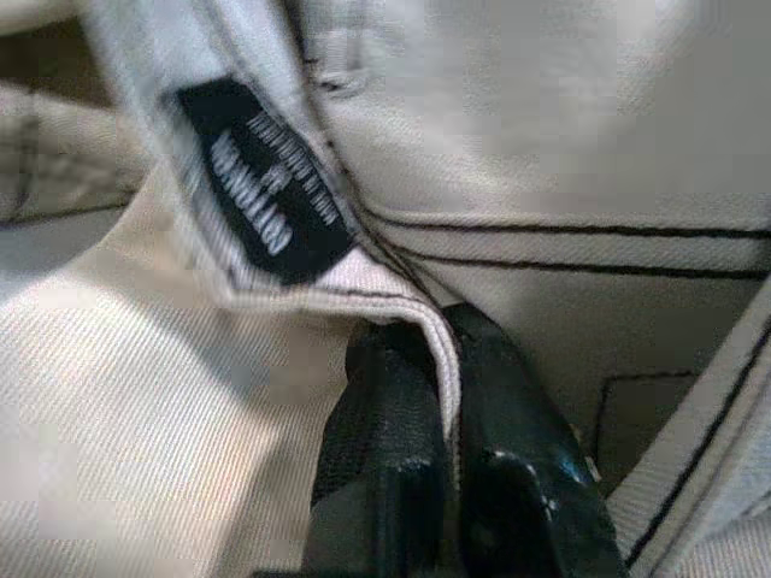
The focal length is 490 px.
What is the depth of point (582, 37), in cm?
7.1
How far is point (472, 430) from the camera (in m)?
0.061
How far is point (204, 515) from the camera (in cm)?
8.2
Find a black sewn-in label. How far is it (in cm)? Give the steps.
Location: (271, 192)
Opposite edges: (222, 80), (309, 279)
Apparent size = √((309 − 222)² + (279 − 80)²) = 217 px
True size ≈ 3.5 cm
Depth = focal length × true size / apparent size = 490 × 3.5 / 217 = 7.9 cm
